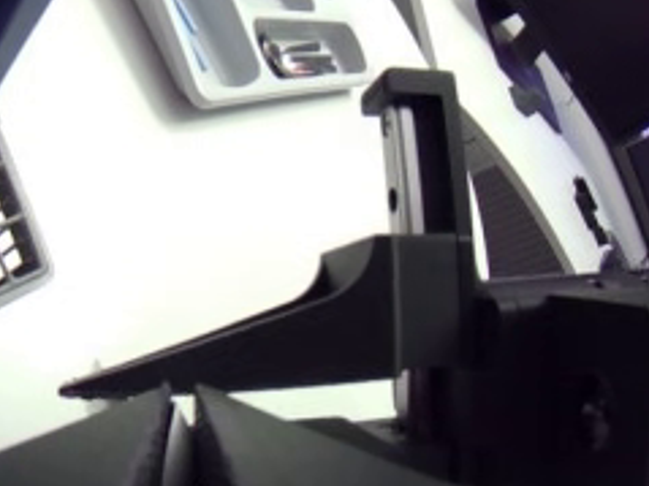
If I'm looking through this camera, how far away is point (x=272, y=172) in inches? 19.6
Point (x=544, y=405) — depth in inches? 5.1
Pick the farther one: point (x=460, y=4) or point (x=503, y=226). point (x=503, y=226)
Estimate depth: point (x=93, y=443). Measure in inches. 2.7
